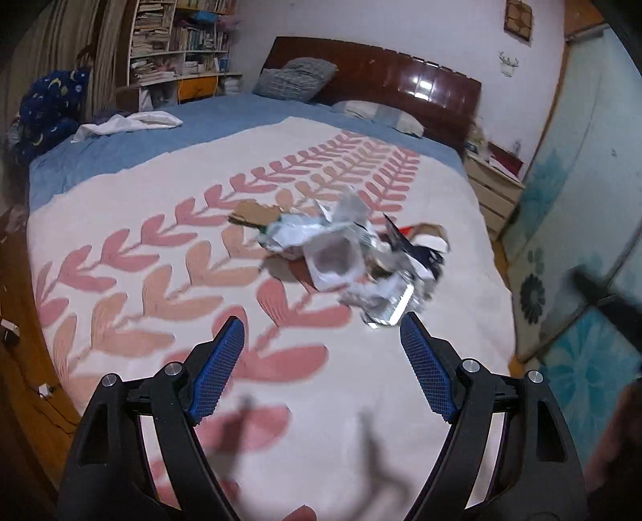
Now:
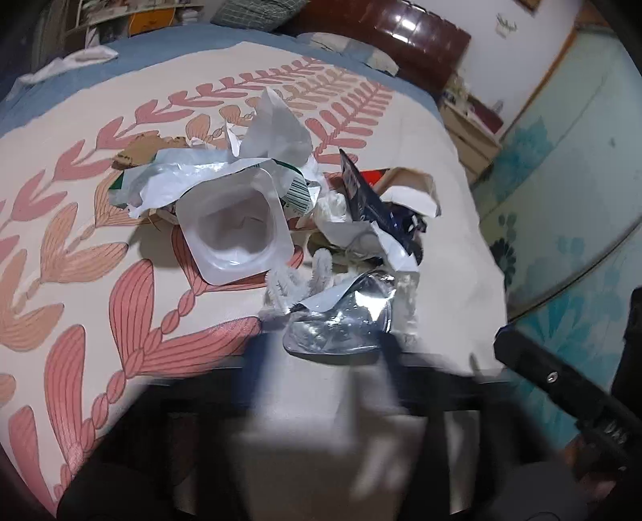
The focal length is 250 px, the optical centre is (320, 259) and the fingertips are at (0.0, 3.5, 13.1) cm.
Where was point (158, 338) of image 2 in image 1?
[294, 312]
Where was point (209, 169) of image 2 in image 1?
[312, 228]
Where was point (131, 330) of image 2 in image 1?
[275, 308]
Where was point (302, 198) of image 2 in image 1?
[368, 244]
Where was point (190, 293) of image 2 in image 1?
[307, 294]
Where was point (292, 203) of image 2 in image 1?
[365, 245]
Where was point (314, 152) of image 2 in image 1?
[368, 216]
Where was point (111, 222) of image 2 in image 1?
[242, 255]
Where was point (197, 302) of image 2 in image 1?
[312, 298]
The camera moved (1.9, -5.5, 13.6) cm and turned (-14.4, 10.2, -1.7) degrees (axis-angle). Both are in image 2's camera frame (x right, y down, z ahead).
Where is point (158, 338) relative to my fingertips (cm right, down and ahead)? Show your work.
Same point in image 1: (294, 312)
Lens distortion: too large to triangulate
Depth ≈ 11.6 cm
Right of the camera ≈ -9.3 cm
Down from the camera ≈ 4.5 cm
From the fingertips = (right, down, depth) - fingertips = (-9.3, 4.5, 11.6) - (0.0, 3.5, 13.1) = (-9.3, 1.0, -1.5) cm
Between the fingers? no
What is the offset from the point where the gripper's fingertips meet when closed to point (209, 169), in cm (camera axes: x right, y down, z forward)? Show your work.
Same point in image 1: (312, 228)
Lens distortion: too large to triangulate
Depth ≈ 17.3 cm
Right of the camera ≈ -8.7 cm
Down from the camera ≈ -7.1 cm
From the fingertips = (right, down, depth) - fingertips = (-8.7, -7.1, 17.3) - (0.0, 3.5, 13.1) = (-8.7, -10.6, 4.2) cm
Between the fingers? no
